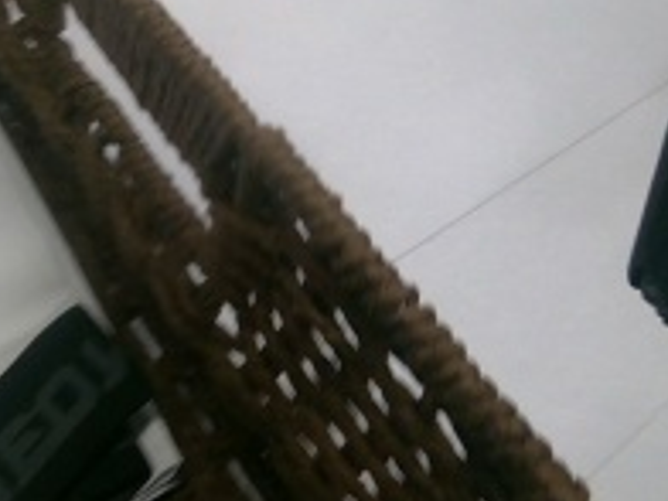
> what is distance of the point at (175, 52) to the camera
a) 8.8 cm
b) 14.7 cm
b
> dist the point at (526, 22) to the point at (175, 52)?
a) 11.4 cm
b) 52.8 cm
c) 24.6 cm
c
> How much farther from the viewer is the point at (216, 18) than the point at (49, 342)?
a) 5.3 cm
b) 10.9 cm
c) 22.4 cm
b
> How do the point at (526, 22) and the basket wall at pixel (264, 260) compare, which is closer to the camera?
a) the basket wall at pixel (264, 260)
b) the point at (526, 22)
a
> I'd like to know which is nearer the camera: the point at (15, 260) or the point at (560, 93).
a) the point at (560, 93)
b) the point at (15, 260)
b
